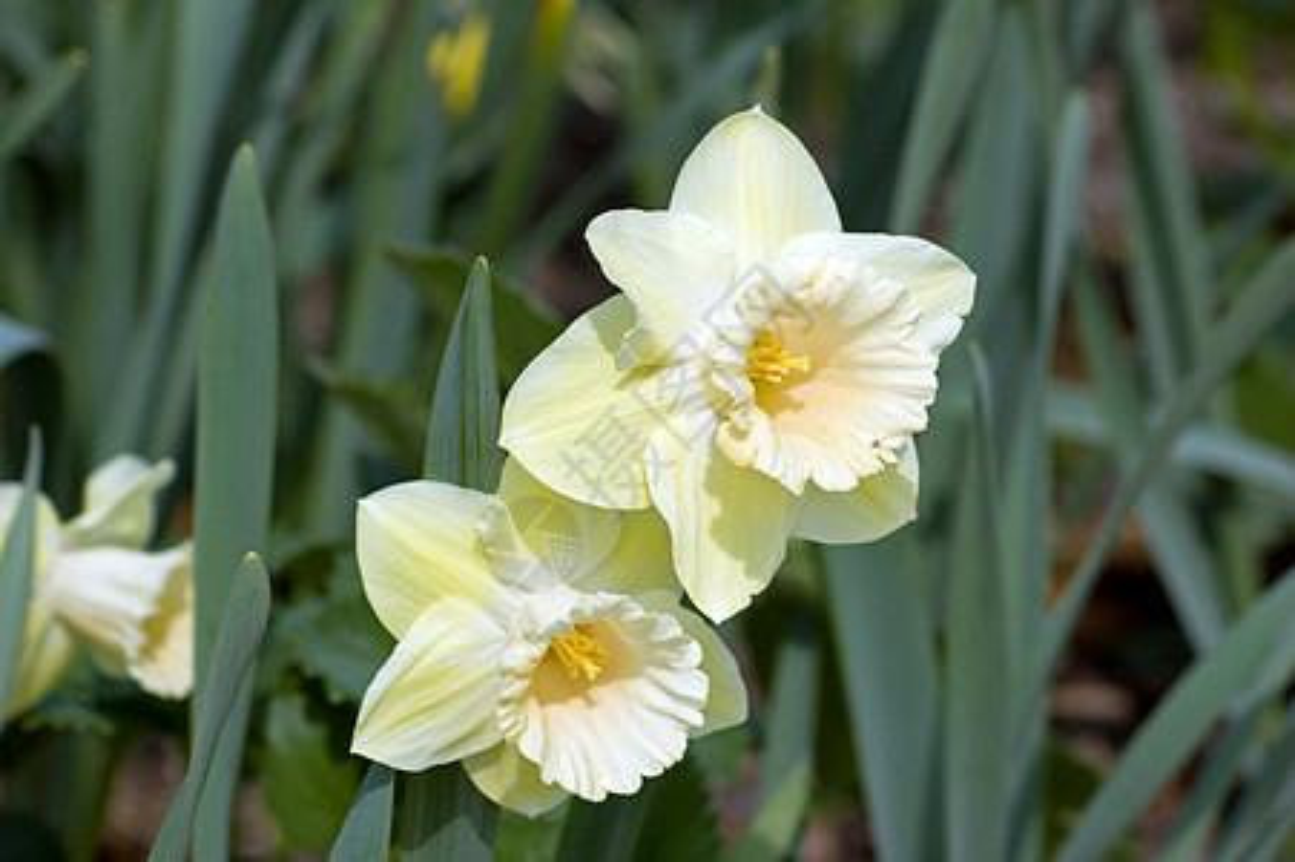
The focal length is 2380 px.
Question: Depth reading at the pointed petal at (590, 412)?
Answer: 45.1 cm.

Question: Depth estimate for the point at (722, 234), please.
Answer: 46.3 cm.

Question: What's the depth to the cream daffodil flower at (747, 366)?
Answer: 45.2 cm.

Question: How far back from the lens is the small white flower at (532, 642)?
Answer: 44.2 cm.

